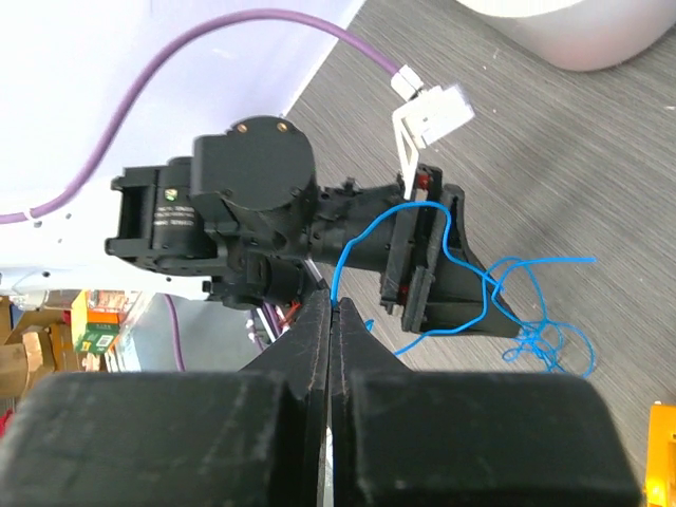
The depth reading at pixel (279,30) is 64 centimetres.
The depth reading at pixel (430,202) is 25 centimetres.
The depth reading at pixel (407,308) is 27 centimetres.
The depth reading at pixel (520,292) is 39 centimetres.
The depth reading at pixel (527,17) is 29 centimetres.
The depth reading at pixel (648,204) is 34 centimetres.
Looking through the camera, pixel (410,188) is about 26 centimetres away.
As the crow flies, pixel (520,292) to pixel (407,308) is 18 centimetres.
